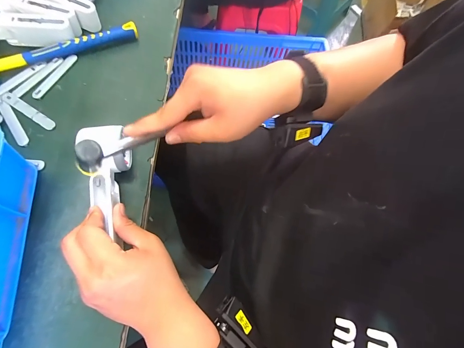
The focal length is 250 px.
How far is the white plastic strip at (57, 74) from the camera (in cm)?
39.4
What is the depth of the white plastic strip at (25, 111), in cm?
37.1
